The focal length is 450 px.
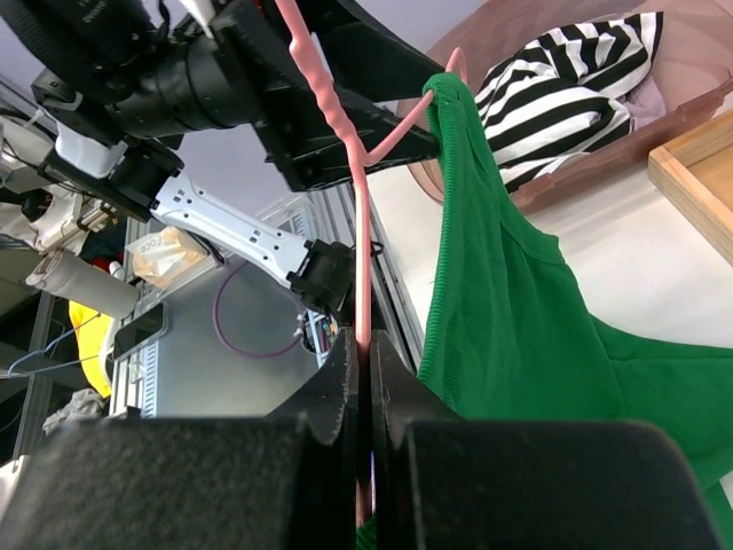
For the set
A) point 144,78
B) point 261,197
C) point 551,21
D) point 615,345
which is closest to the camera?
point 144,78

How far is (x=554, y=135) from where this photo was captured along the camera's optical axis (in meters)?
0.545

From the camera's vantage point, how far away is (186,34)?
0.819 ft

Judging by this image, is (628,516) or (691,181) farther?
(691,181)

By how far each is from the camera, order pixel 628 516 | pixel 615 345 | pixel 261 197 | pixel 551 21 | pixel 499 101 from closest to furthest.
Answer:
pixel 628 516 → pixel 615 345 → pixel 499 101 → pixel 551 21 → pixel 261 197

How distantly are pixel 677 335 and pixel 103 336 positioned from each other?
3.602 ft

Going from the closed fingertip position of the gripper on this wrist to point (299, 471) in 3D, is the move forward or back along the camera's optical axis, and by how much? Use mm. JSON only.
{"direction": "back", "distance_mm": 113}

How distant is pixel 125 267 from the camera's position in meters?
1.082

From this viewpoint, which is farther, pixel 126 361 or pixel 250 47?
pixel 126 361

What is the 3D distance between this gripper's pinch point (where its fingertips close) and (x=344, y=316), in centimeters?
48.7

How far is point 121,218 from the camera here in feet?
4.176

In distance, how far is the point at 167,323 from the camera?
88.3 cm

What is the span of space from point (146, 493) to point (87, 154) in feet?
1.787

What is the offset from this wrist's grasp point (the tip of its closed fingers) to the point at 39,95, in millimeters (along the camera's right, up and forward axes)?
(-225, 145, 154)

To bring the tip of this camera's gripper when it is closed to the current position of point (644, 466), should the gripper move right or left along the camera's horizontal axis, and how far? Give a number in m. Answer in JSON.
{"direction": "right", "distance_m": 0.021}

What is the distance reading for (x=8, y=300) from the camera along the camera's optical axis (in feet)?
9.335

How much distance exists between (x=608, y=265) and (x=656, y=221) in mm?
77

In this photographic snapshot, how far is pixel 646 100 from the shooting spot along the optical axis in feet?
1.854

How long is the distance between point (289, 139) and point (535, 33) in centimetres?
64.3

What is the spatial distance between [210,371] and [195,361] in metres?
0.048

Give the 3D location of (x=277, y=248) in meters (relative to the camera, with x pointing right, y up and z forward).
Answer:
(-0.116, 0.039, 0.558)

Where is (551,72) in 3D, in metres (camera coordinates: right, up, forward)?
(0.228, 0.262, 0.562)

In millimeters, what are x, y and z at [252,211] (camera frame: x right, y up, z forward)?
(-233, 135, 883)

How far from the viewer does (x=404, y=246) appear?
0.694 meters

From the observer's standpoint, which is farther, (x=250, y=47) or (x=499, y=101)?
(x=499, y=101)

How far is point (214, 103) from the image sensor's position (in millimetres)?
256

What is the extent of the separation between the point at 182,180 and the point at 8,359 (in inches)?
81.64
